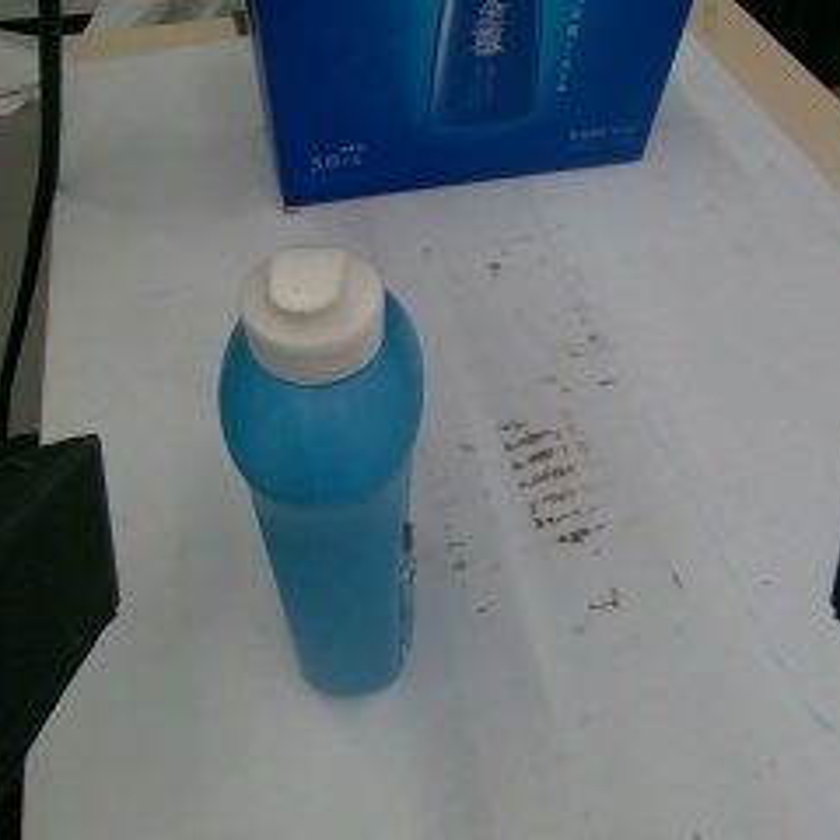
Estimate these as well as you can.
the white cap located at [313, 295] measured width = 3 centimetres
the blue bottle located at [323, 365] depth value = 17 centimetres
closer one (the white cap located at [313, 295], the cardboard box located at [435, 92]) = the white cap
